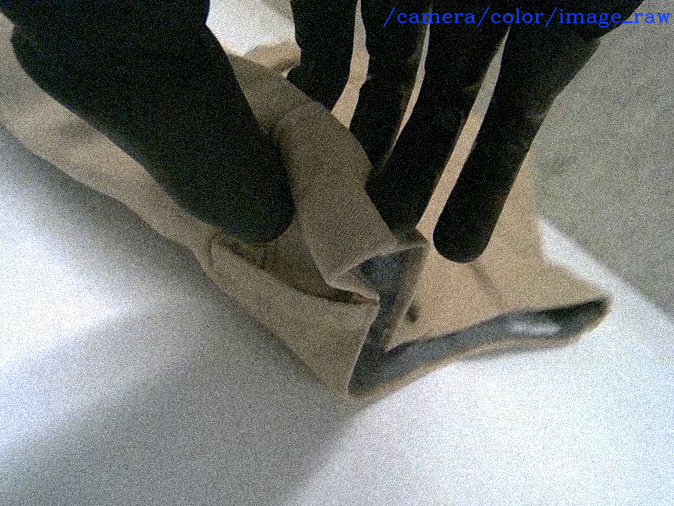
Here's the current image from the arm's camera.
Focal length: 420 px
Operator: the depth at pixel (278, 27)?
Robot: It's roughly 71.2 centimeters from the lens.
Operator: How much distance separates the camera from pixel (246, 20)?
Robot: Maybe 66.6 centimeters.
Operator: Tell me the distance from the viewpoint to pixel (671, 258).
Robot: Maybe 54.1 centimeters.
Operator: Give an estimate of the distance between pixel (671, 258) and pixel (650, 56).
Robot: About 25.8 centimeters.
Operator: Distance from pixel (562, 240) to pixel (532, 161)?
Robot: I get 12.3 centimeters.
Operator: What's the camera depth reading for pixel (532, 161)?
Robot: That's 60.7 centimeters.
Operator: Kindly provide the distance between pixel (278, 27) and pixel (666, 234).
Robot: It's about 66.6 centimeters.
